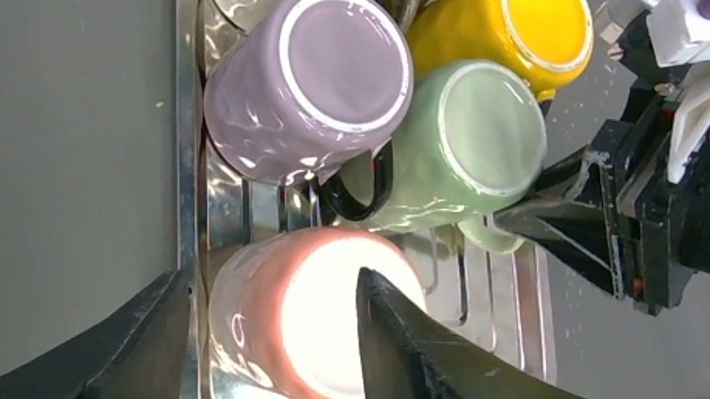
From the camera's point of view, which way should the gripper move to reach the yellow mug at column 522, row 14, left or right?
right

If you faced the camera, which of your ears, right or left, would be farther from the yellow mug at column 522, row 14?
right

